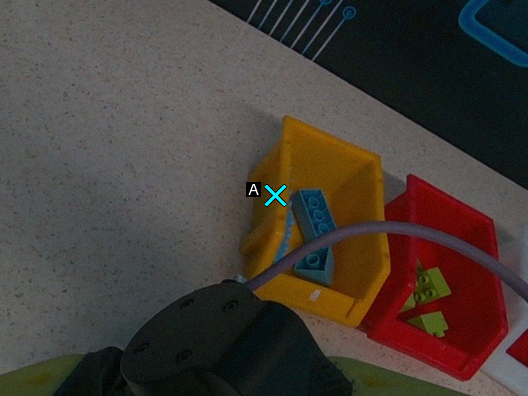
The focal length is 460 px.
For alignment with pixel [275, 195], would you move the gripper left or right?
right
